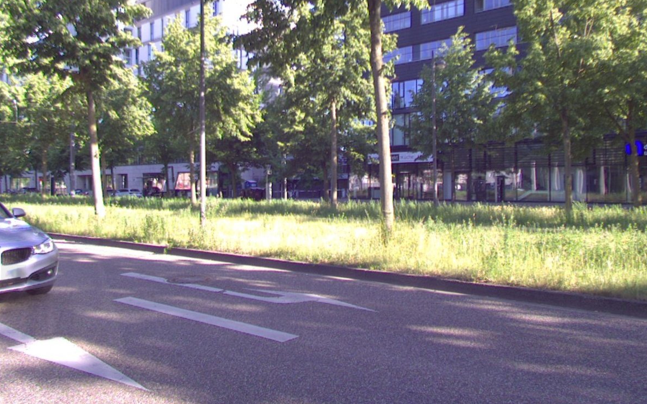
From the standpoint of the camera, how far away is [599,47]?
17384 mm

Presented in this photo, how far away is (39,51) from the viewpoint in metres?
15.3

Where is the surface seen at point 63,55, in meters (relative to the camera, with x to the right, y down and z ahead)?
(-7.70, -4.23, 15.77)

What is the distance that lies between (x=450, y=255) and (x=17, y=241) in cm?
616

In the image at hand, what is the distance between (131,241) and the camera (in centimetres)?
1270

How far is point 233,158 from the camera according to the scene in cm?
4535

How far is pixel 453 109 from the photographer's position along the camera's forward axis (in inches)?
1210

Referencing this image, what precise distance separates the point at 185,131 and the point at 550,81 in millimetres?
19478

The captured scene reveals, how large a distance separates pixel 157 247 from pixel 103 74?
6363 mm

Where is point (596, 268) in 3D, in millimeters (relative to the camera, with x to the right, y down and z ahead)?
(3441, 815, 7087)

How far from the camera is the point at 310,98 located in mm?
25237

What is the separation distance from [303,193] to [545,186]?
31820mm

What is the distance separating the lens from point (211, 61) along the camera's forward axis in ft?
101

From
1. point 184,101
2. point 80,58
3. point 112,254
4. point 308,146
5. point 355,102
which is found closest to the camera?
point 112,254

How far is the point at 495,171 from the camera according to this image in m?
50.9

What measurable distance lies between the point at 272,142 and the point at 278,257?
3092 centimetres

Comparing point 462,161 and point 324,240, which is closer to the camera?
point 324,240

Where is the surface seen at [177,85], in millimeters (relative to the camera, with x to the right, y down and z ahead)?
(-7831, -6071, 28930)

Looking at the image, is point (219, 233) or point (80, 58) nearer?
point (219, 233)

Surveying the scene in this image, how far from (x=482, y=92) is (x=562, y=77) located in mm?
14166

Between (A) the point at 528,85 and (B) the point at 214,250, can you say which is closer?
(B) the point at 214,250

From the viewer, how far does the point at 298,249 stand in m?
9.66

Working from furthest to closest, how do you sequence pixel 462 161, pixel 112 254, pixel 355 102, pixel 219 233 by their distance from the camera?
pixel 462 161 → pixel 355 102 → pixel 219 233 → pixel 112 254
